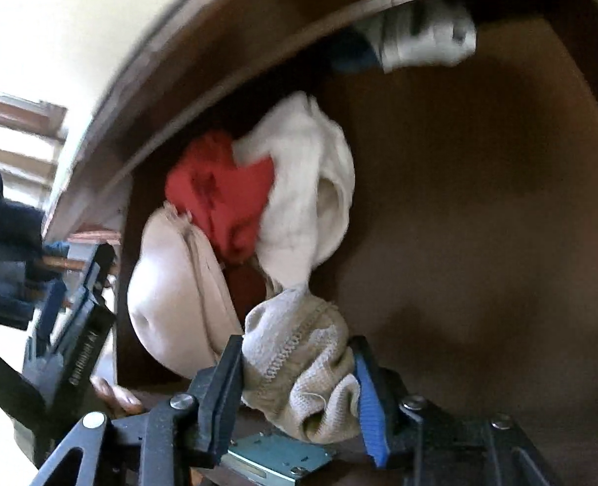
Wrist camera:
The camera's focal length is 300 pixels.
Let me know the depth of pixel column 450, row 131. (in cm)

Approx. 16.2 centimetres

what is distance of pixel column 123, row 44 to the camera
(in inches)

Approx. 5.1 inches

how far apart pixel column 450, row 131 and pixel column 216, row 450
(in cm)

Approx. 19.5 centimetres

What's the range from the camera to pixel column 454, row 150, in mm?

Approx. 159 millimetres

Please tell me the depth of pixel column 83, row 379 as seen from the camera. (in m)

Approx. 0.153 metres

